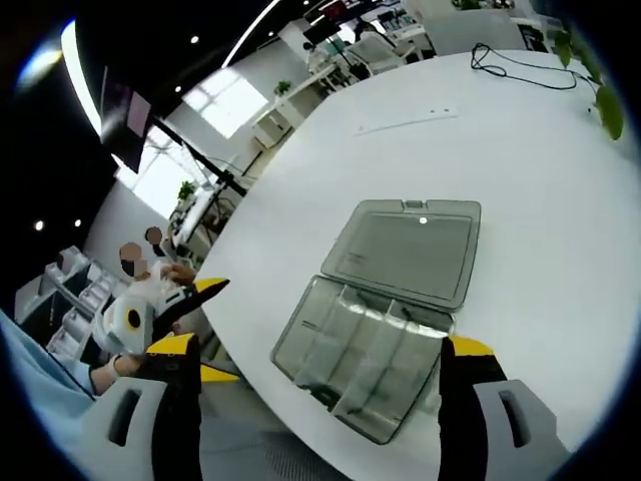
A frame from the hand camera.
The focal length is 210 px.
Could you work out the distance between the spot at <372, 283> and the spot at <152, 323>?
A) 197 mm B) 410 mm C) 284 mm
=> C
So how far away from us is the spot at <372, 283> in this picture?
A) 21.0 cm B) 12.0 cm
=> A
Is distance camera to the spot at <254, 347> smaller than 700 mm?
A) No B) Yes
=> B
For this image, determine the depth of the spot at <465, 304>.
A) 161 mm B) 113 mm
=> A
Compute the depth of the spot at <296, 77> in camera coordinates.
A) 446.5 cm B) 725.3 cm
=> A
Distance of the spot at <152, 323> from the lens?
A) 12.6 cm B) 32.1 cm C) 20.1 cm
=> C
